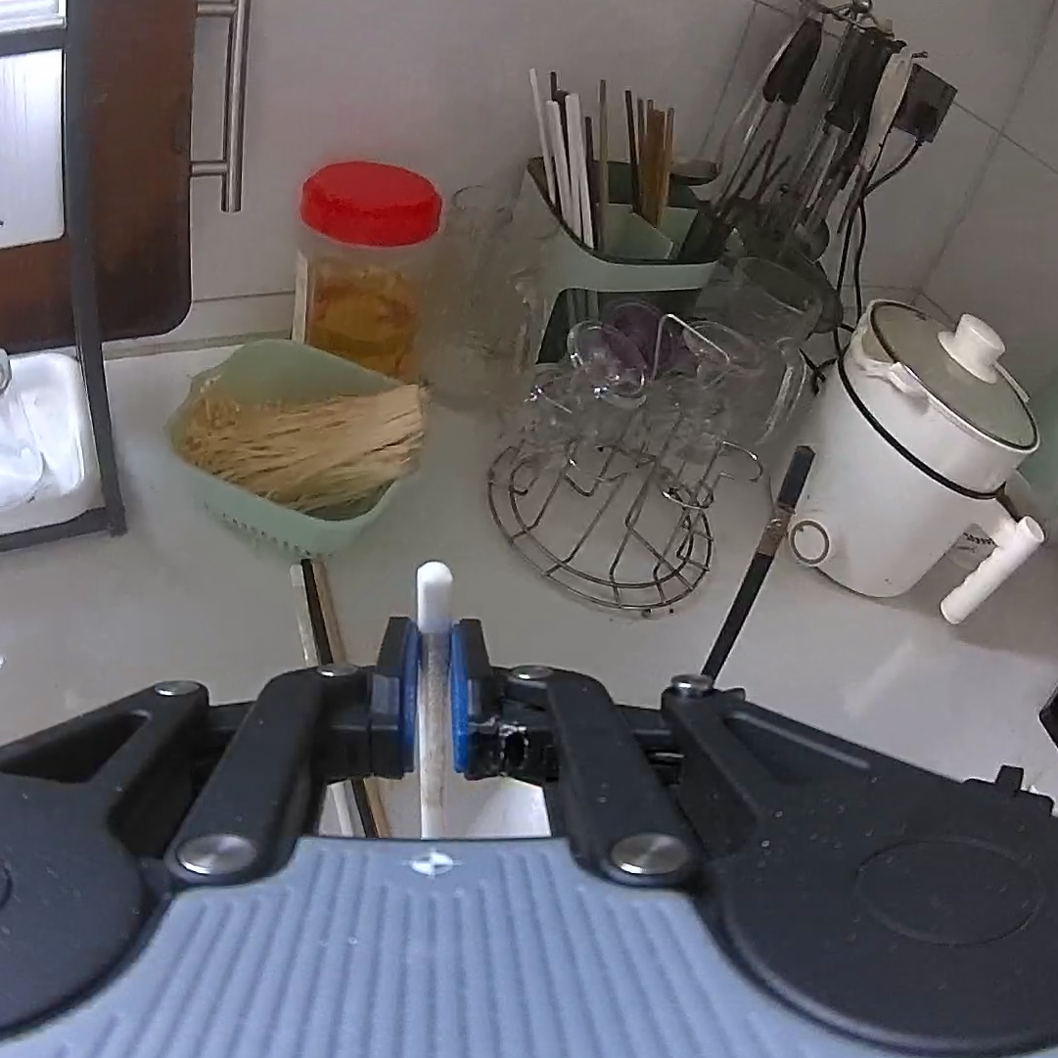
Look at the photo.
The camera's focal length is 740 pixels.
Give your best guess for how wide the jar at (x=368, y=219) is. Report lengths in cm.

Roughly 8.4 cm

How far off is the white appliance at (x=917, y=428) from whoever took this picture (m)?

Roughly 0.426 m

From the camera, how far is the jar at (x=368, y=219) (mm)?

Roughly 437 mm

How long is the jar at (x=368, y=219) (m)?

Roughly 0.138 m

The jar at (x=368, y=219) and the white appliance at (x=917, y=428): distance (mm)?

Roughly 394 mm

